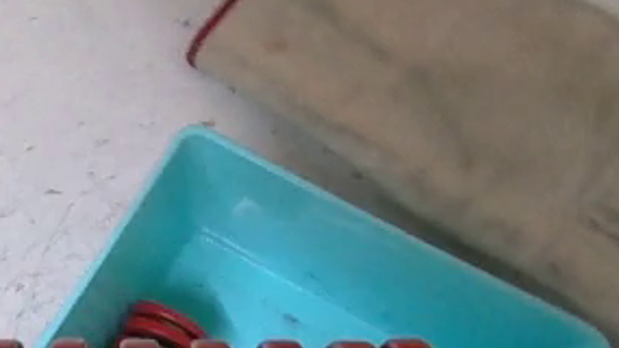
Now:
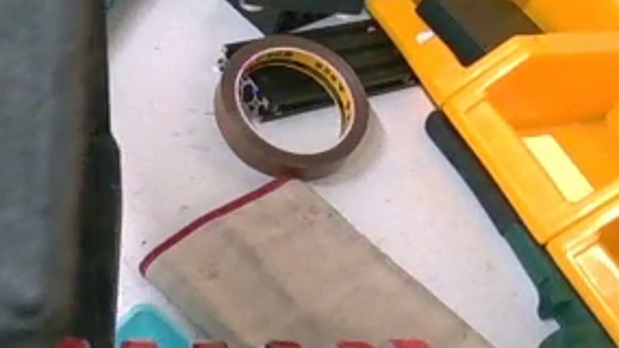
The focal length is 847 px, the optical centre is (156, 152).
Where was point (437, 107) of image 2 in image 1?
out of view
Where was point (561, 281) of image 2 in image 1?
out of view
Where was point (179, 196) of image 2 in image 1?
out of view
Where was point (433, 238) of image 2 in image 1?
out of view
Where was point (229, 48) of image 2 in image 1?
out of view
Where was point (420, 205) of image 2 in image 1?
out of view
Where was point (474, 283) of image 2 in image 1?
out of view
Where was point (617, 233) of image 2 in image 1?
out of view
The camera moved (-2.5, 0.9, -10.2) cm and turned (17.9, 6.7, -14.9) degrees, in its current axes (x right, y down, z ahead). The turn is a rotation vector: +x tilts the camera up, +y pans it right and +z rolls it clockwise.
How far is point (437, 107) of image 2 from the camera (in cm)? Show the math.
Match in image 1: out of view, so can't triangulate
Depth ≈ 59.4 cm
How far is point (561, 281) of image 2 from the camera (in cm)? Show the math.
Match in image 1: out of view, so can't triangulate
Depth ≈ 50.3 cm
